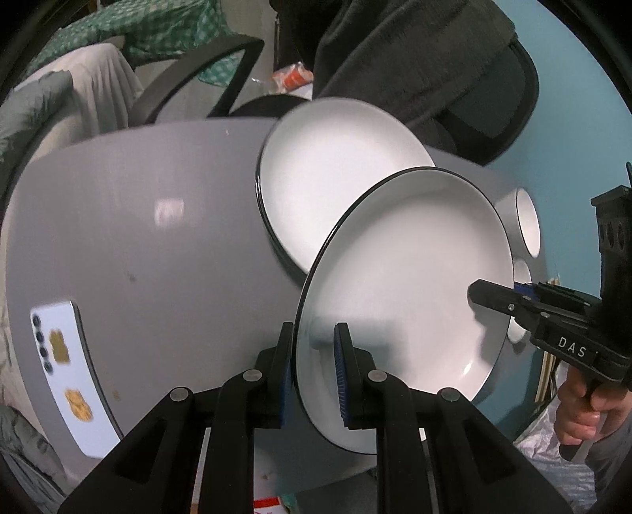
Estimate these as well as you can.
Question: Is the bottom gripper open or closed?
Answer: Open

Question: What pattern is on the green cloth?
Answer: Checked, green and white

Question: is the grey table at 158,237 nearer to camera compared to point 400,199
True or false?
Answer: False

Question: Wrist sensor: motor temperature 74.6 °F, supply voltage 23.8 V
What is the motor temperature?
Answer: 74.6 °F

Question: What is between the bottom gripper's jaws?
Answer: The dark rim of a large white dish is between its jaws.

